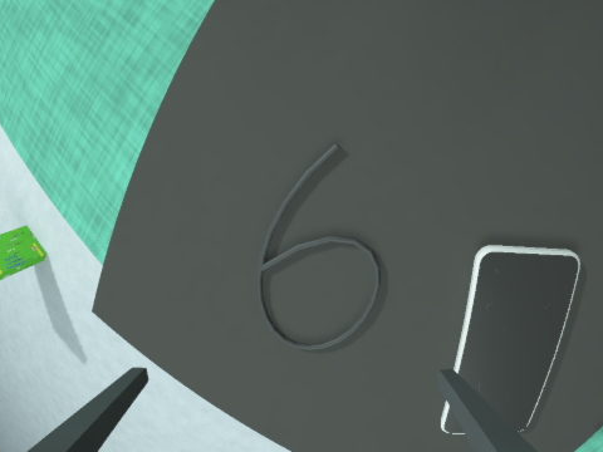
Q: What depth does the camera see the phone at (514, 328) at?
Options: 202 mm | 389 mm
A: 202 mm
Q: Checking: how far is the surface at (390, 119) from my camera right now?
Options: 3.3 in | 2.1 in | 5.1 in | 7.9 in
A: 7.9 in
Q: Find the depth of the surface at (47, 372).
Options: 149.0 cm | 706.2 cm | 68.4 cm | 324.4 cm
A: 149.0 cm
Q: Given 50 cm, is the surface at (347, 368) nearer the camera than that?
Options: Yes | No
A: Yes
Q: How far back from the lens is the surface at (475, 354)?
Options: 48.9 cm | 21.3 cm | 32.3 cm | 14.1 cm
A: 21.3 cm
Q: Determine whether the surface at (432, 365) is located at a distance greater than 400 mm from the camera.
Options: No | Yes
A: No
